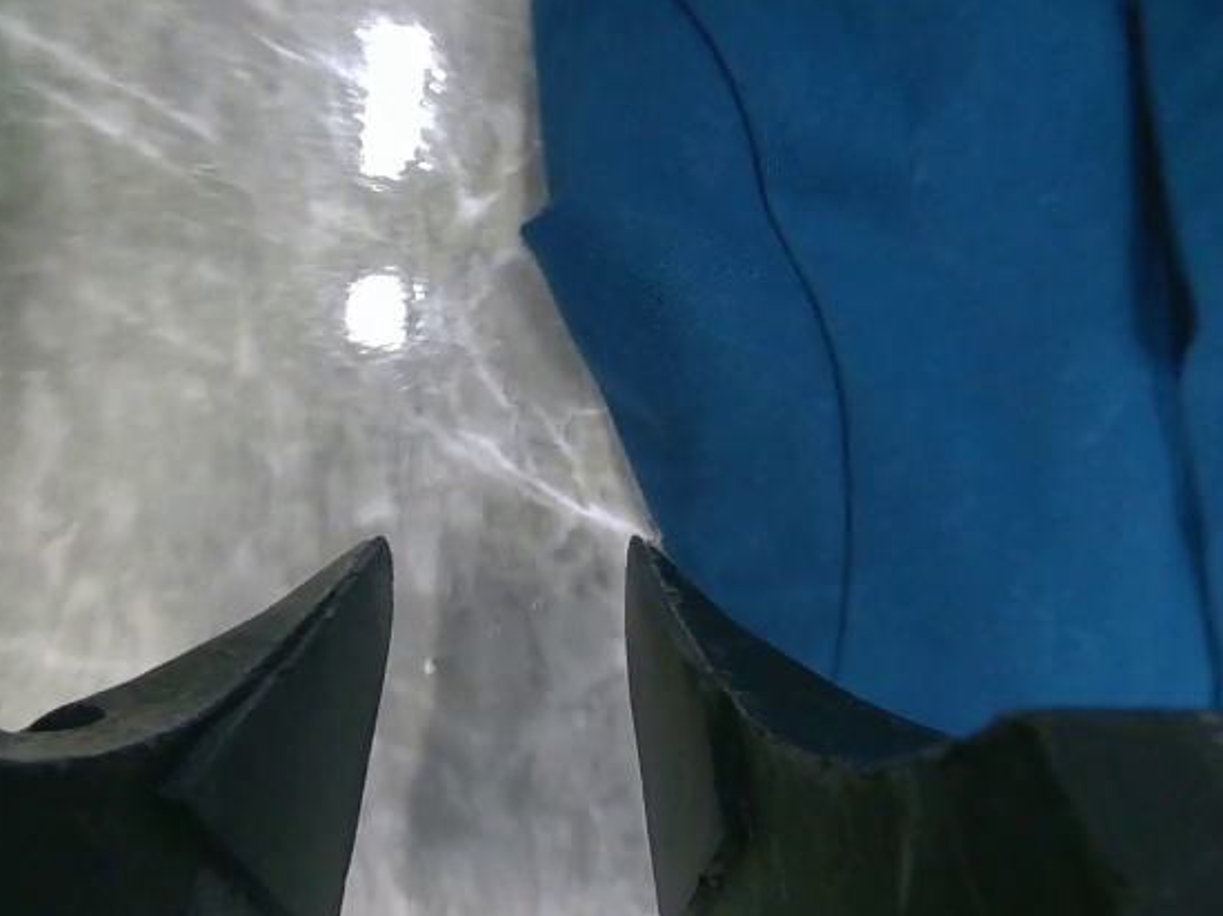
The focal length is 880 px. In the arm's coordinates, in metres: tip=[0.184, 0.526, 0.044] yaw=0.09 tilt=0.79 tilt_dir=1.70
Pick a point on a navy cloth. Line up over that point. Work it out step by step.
Navy cloth: pixel (881, 232)
Going straight down, the gripper lands at: (517, 533)
Gap right in the picture ~ 0.066 m
Gap up in the picture ~ 0.057 m
Picture right, in the arm's axes = (cos(yaw), sin(yaw)) = (cos(0.09), sin(0.09)) = (0.996, 0.090)
Picture up, in the arm's axes = (-sin(yaw), cos(yaw)) = (-0.090, 0.996)
Move = gap right * picture right + gap up * picture up = 0.066 * (0.996, 0.090) + 0.057 * (-0.090, 0.996) = (0.061, 0.063) m
Goal = tip + move = (0.184, 0.526) + (0.061, 0.063) = (0.245, 0.589) m
Length of the move = sqrt(0.061**2 + 0.063**2) = 0.088 m
Lined up to begin with (within 0.02 m)? 0.088 >= 0.02, so no
